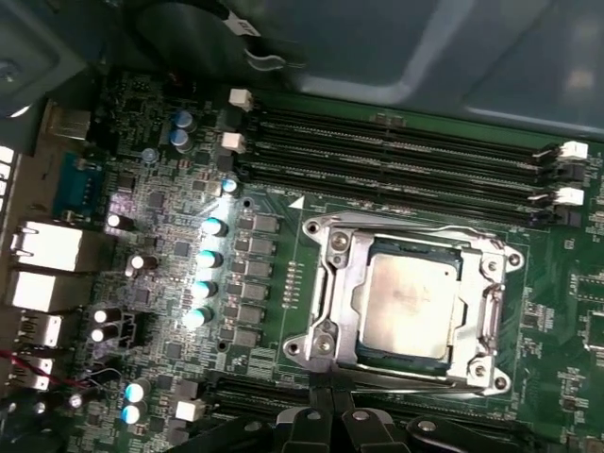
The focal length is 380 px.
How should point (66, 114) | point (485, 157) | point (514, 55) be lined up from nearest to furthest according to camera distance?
point (514, 55)
point (66, 114)
point (485, 157)

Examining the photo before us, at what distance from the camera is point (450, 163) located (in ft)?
0.571

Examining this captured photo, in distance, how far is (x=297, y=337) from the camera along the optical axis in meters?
0.168

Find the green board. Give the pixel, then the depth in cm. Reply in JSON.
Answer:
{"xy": [171, 245], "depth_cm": 17.4}

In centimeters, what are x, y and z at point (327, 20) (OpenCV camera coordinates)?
(0.9, -7.6, 13.2)

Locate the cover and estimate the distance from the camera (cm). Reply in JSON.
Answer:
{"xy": [491, 316], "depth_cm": 16.4}

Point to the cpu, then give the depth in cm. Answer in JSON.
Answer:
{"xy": [408, 304], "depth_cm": 16.3}

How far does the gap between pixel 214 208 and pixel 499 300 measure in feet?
0.445

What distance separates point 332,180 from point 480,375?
0.108 meters

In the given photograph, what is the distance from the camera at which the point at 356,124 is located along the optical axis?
0.174 metres

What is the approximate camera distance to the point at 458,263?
0.546ft

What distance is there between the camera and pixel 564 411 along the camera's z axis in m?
0.166

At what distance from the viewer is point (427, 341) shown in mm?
162

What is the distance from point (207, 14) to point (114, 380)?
15.8 cm

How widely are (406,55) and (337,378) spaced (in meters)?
0.131

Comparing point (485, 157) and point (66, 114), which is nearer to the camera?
point (66, 114)

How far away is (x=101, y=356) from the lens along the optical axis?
0.555 ft

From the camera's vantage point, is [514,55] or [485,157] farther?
[485,157]

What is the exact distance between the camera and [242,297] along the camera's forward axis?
0.166 meters

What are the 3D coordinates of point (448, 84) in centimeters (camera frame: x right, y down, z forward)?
(6.1, -6.1, 15.3)
